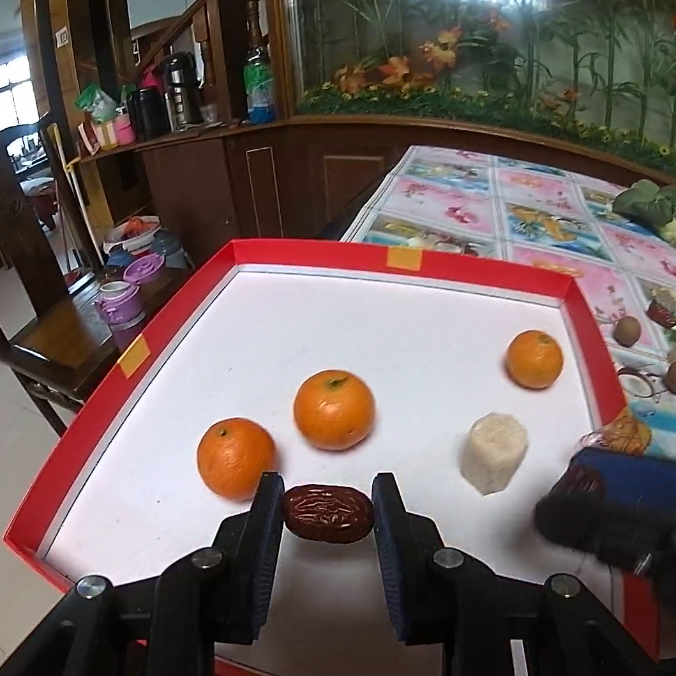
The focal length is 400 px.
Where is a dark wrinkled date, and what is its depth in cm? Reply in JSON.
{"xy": [329, 516], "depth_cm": 11.2}
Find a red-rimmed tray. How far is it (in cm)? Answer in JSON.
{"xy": [396, 256], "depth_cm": 27.0}
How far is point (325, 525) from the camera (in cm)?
11.1
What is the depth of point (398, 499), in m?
0.106
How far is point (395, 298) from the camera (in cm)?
26.7
